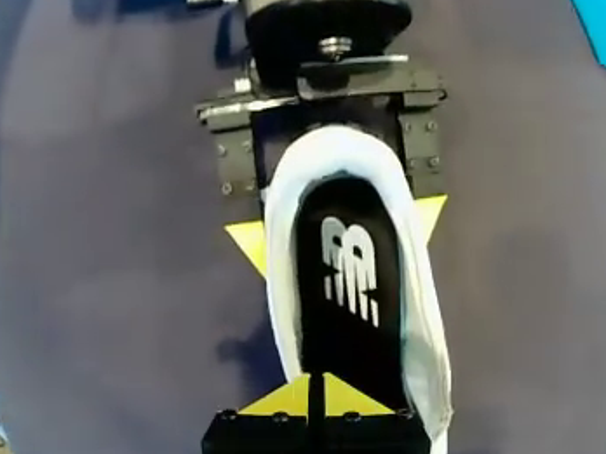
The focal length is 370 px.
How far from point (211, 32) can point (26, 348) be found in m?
0.309

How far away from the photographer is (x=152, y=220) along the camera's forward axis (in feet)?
0.798

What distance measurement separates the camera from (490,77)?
238mm

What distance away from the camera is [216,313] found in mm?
238

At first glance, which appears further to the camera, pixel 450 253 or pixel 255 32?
pixel 450 253

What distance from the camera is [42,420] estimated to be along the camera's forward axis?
0.240 meters

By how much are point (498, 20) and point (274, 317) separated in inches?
11.41

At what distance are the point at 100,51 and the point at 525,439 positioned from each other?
48.3 cm

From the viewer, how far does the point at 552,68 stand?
23.6cm

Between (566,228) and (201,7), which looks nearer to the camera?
(201,7)

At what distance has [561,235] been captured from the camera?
230 millimetres

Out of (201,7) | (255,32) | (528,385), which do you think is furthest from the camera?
(528,385)

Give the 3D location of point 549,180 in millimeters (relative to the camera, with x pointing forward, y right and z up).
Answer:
(233, 187, 38)

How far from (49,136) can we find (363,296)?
11.02 inches

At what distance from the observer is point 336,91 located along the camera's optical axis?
17.4 cm

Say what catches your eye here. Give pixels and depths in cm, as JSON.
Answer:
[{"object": "black insole", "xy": [349, 280], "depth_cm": 19.4}]

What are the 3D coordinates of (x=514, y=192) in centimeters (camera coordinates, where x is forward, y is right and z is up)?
(23.4, 15.3, 2.7)

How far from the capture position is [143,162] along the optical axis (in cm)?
24.5
